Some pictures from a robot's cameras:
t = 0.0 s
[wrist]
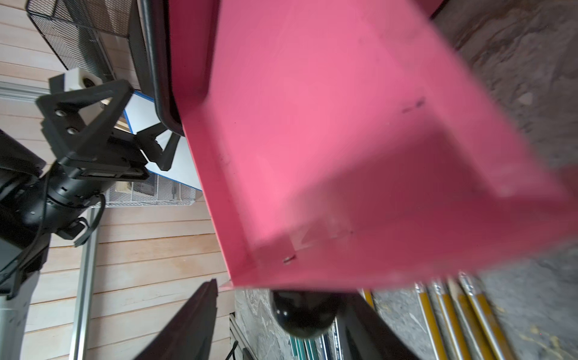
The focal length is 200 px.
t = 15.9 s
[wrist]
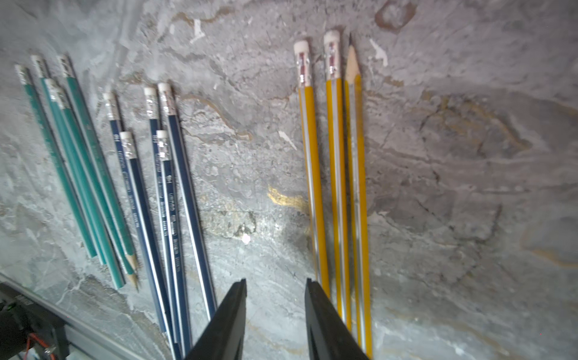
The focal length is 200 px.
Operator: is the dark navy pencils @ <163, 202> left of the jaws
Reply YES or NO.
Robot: YES
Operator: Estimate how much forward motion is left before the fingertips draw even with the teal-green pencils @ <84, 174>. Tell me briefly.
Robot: Something like 102 mm.
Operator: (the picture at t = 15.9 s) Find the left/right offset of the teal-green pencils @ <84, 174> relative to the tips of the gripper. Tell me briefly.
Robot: 177 mm left to line up with the teal-green pencils @ <84, 174>.
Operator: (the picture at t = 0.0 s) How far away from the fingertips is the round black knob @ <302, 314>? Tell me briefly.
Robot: approx 17 mm
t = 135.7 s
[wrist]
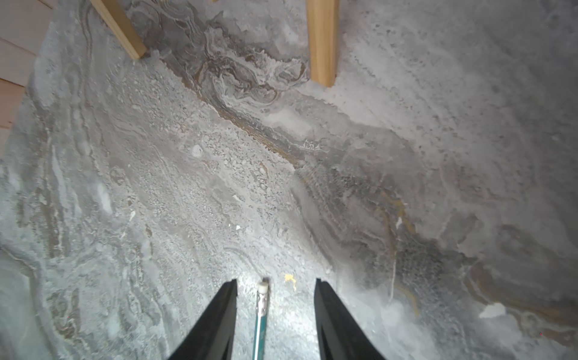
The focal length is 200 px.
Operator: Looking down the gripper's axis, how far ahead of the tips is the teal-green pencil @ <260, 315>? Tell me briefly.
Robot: 24 mm ahead.
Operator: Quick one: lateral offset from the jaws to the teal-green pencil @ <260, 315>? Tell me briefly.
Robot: 13 mm left to line up with the teal-green pencil @ <260, 315>.
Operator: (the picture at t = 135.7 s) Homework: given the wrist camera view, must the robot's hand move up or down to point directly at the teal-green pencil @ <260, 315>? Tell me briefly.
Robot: Move the hand down.
